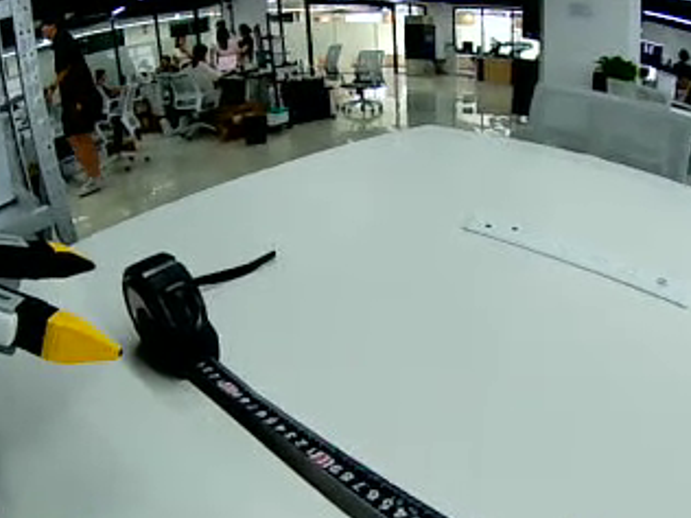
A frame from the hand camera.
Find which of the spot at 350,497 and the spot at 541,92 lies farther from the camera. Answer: The spot at 541,92
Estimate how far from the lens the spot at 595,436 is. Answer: 26.5 centimeters
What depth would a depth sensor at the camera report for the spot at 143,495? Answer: 23.8 centimeters
